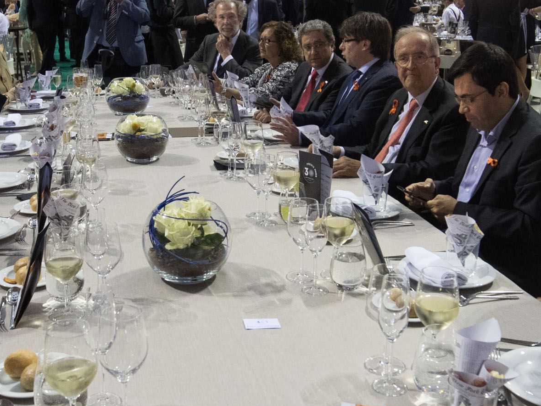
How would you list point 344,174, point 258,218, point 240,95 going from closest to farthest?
point 258,218 → point 344,174 → point 240,95

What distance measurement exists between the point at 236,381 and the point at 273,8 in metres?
6.66

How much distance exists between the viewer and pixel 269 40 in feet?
18.0

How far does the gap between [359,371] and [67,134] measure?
2.38 metres

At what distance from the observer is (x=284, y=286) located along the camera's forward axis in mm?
2054

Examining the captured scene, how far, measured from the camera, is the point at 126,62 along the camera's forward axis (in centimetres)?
818

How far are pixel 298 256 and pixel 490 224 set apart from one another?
3.01 ft

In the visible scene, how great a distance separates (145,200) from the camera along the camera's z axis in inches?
113

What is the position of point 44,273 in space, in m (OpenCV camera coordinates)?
(-0.62, 0.19, 1.99)

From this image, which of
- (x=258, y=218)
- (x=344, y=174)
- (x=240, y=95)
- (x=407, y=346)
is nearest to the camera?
(x=407, y=346)

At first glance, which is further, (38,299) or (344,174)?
(344,174)

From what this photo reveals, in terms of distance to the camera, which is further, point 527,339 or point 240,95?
point 240,95

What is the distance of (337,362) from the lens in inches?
65.4

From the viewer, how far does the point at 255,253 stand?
7.60 ft

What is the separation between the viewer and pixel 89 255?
6.64 ft

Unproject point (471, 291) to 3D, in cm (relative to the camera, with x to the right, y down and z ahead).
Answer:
(51, 23, 206)

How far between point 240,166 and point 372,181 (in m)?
0.79

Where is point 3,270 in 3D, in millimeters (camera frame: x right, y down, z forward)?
(-742, 188, 2019)

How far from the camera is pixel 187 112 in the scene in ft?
16.4

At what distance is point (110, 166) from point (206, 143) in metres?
0.69

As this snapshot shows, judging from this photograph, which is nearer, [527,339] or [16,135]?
[527,339]

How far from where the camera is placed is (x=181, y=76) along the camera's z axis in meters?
5.28

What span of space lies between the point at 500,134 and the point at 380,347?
153 cm
